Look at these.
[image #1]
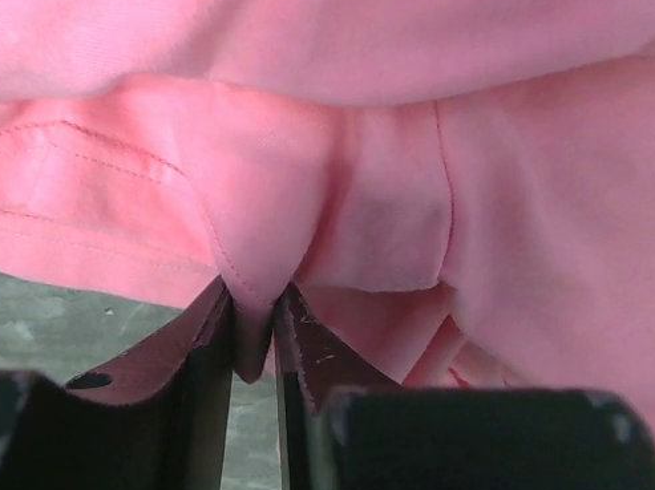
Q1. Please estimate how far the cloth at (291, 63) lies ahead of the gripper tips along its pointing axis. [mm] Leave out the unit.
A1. 11

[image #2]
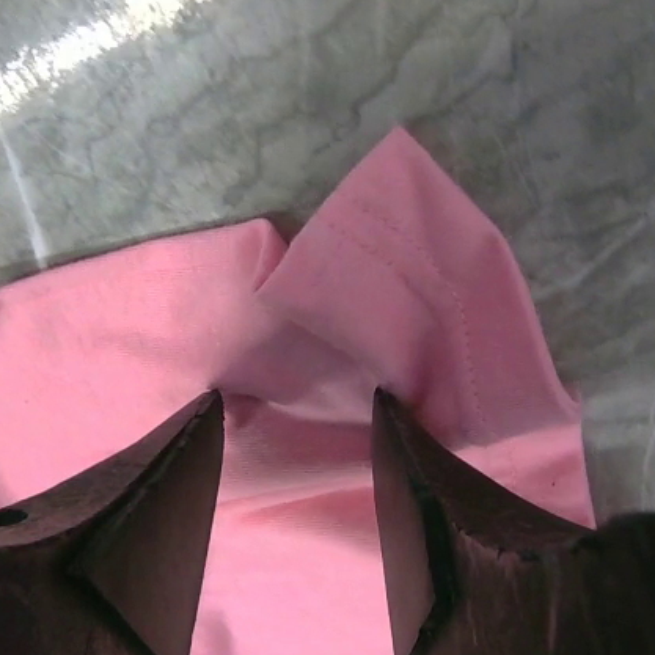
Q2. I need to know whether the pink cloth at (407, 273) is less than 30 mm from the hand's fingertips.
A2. No.

